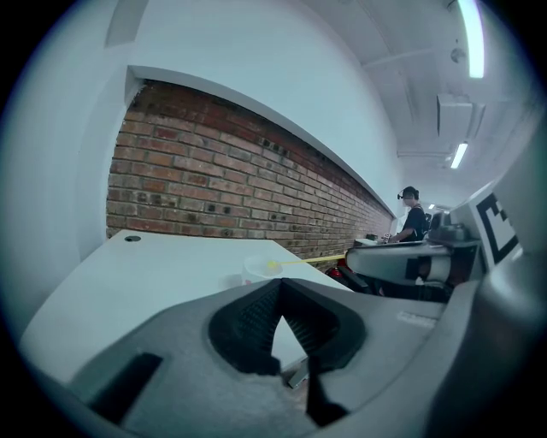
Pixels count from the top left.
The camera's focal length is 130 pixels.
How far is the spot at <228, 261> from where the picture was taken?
It's 17.7 inches away.
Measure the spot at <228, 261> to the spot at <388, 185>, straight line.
Estimated: 103.6 inches.
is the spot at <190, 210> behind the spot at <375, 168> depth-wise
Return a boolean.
False
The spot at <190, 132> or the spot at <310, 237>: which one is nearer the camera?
Closer: the spot at <190, 132>
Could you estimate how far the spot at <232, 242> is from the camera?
Looks like 24.4 inches.
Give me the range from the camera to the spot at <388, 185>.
Roughly 70.5 inches from the viewpoint.
